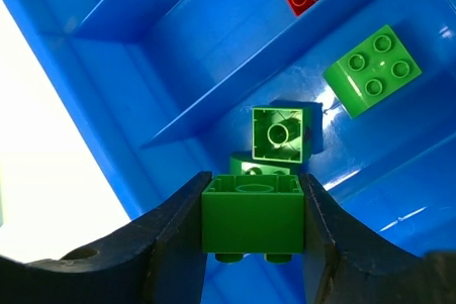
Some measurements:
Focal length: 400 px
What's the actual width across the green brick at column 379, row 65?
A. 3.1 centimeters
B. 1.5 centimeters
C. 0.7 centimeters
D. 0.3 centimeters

A

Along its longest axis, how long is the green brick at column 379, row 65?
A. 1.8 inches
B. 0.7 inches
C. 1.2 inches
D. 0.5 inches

A

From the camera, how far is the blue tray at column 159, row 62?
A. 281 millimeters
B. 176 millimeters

A

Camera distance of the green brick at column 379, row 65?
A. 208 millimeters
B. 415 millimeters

A

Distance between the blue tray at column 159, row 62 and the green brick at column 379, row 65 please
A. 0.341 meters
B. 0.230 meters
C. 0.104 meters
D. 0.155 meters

D

